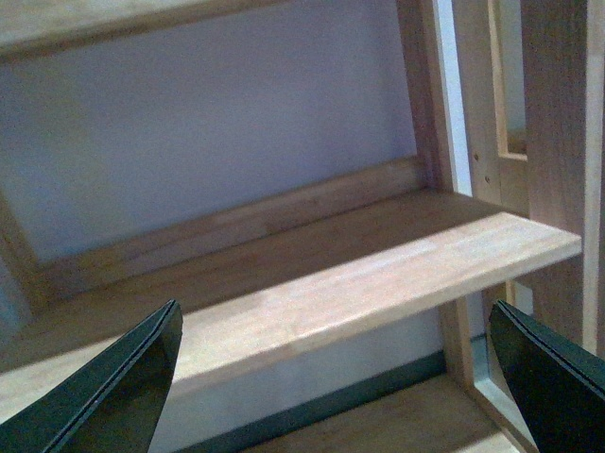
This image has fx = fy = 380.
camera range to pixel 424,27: 528 millimeters
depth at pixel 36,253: 552 millimeters
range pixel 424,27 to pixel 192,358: 521 millimeters
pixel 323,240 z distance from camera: 521 millimeters
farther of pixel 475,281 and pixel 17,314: pixel 17,314
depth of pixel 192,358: 332 millimeters
